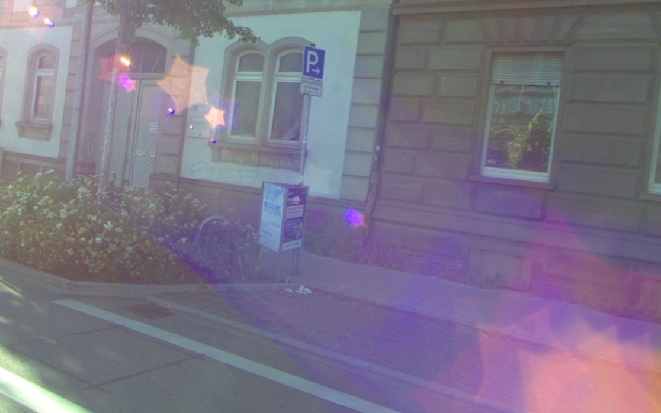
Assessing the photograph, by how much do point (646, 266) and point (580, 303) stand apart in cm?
97

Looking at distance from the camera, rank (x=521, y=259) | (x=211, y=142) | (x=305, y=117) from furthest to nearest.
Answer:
(x=211, y=142), (x=305, y=117), (x=521, y=259)

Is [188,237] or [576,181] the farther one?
[576,181]

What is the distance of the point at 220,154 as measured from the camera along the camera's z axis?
12150mm

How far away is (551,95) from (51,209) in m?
7.50

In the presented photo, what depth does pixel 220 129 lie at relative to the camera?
12178mm

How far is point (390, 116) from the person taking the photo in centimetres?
1037

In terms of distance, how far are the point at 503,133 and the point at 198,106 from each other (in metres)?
6.33

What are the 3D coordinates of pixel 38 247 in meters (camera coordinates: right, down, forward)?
(-3.59, 0.49, 6.84)

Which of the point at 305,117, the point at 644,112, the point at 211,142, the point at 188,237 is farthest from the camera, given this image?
the point at 211,142

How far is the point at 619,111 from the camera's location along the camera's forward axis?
29.0 ft

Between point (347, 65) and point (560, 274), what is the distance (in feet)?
16.1

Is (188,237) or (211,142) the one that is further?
(211,142)

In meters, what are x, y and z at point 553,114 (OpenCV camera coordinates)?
(3.37, -1.37, 9.42)

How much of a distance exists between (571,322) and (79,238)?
20.4 ft

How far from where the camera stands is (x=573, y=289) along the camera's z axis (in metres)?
9.02

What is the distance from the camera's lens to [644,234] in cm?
872

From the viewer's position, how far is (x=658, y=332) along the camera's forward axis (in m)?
7.85

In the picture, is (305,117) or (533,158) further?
(305,117)

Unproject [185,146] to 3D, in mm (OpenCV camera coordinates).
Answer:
(-3209, -1275, 12598)

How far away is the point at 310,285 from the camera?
8.02 metres

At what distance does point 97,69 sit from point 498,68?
979 centimetres

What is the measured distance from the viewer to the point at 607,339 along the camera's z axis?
23.6 ft
